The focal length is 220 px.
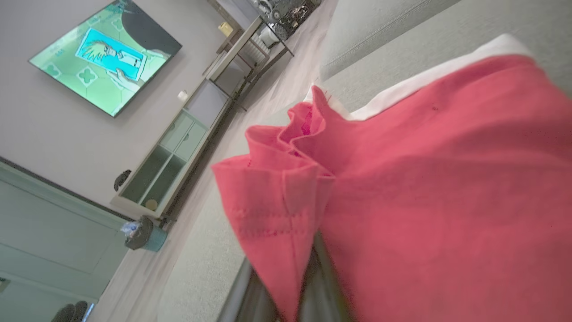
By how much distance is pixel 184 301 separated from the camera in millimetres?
329

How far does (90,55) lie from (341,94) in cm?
261.7

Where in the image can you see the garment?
[424, 179]

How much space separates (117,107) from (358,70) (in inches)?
94.22

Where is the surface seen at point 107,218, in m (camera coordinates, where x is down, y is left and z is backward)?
(0.394, 1.787, -2.163)

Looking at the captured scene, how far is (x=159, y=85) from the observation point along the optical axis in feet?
7.649

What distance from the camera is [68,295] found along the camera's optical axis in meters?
1.918

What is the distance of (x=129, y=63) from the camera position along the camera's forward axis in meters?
2.103

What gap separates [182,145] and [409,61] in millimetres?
2187

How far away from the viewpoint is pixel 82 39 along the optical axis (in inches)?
73.45

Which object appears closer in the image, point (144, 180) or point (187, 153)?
point (144, 180)

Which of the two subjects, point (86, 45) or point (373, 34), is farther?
point (86, 45)

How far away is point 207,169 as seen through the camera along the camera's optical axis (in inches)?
84.32

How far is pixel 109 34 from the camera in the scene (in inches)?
79.56

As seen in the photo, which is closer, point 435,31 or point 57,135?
point 435,31

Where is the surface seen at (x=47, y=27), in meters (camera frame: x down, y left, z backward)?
(-1.292, 2.046, -1.730)

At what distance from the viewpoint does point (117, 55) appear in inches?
80.21

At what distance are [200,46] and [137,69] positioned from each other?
95.4 cm
